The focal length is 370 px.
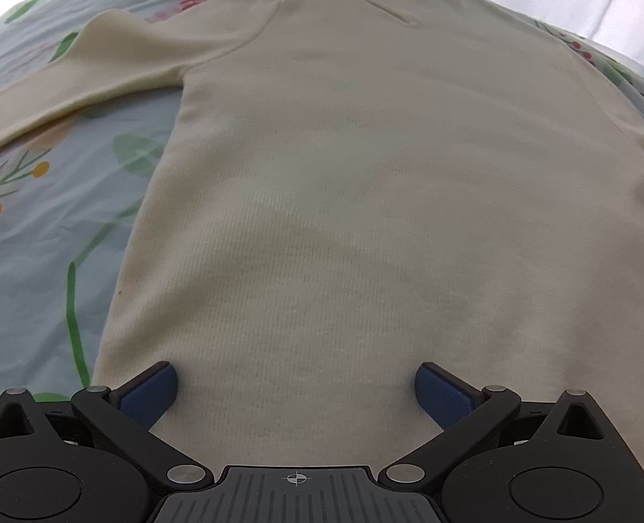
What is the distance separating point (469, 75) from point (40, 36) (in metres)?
0.463

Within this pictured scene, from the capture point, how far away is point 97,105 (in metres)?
0.221

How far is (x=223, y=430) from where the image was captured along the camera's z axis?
5.24 inches

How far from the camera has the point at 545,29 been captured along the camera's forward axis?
0.342 m

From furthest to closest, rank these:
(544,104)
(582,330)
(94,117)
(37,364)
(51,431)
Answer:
1. (544,104)
2. (94,117)
3. (582,330)
4. (37,364)
5. (51,431)

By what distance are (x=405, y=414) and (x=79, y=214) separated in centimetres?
19.9

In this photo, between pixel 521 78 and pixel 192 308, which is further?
pixel 521 78

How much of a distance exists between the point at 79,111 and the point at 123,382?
20.9 cm

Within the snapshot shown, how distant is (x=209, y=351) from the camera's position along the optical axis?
0.147m

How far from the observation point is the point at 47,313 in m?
0.152

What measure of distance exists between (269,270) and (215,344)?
0.134 feet

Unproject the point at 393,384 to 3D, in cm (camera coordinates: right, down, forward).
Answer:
(3.1, 5.1, 14.7)

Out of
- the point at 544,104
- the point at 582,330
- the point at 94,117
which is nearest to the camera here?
the point at 582,330

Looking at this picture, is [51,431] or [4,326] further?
[4,326]

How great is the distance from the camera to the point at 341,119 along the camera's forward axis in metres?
0.212

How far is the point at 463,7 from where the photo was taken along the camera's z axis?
0.320 meters

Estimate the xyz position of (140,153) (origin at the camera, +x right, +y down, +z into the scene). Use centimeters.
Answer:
(-10.9, -6.7, 20.1)

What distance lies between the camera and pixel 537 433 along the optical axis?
68 millimetres

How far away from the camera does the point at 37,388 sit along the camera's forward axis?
0.441ft

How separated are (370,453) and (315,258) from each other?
89mm

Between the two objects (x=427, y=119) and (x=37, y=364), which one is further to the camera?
(x=427, y=119)

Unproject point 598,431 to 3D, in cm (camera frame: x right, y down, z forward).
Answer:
(7.0, 4.1, 6.6)

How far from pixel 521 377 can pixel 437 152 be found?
0.133 metres
